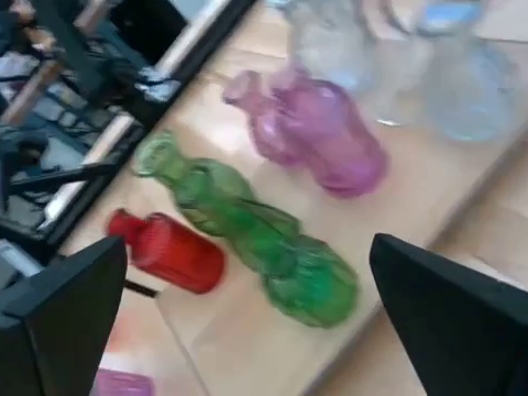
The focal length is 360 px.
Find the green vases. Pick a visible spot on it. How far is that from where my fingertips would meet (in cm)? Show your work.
Where the fingertips would meet: at (248, 258), depth ≈ 10.9 cm
Green vases: at (305, 279), depth ≈ 26.3 cm
Forward = object depth − fingertip depth = 26.3 − 10.9 = 15.4 cm
Right of the fingertips ≈ 5.7 cm
Down from the fingertips ≈ 4.2 cm
Distance = √(forward² + right² + down²) = √(15.4² + 5.7² + 4.2²) = 16.9 cm
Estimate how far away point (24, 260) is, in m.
0.673
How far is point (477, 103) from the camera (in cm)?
26.6
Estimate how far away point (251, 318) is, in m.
0.334
